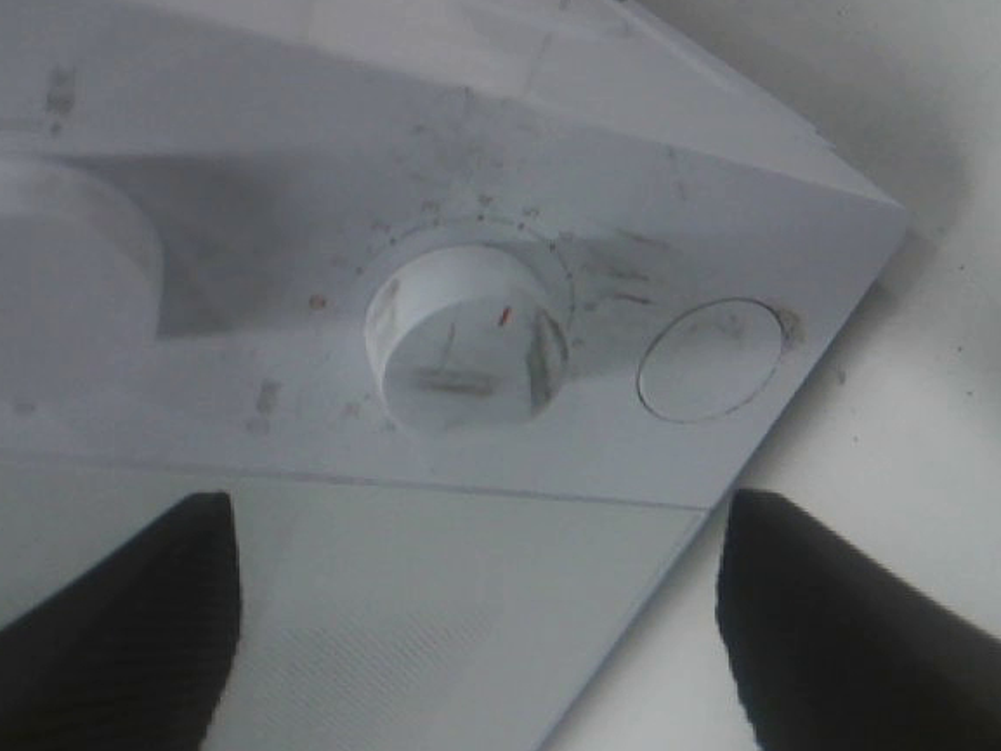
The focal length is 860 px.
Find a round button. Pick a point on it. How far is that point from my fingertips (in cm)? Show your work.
Where the fingertips would meet: pixel (476, 555), depth ~ 12.0 cm
Round button: pixel (715, 356), depth ~ 19.5 cm
Forward = object depth - fingertip depth = 19.5 - 12.0 = 7.5 cm
Right of the fingertips ~ 5.4 cm
Down from the fingertips ~ -2.5 cm
Total distance = sqrt(forward**2 + right**2 + down**2) = sqrt(7.5**2 + 5.4**2 + (-2.5)**2) = 9.6 cm
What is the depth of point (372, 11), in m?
0.165
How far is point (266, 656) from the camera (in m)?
0.220
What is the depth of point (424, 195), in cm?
15.4
